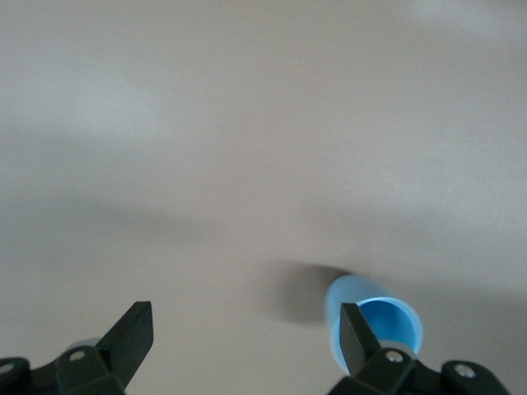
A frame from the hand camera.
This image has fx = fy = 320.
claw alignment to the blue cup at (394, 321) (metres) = 0.143 right, then 0.077 down
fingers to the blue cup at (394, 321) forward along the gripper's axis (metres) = 0.160
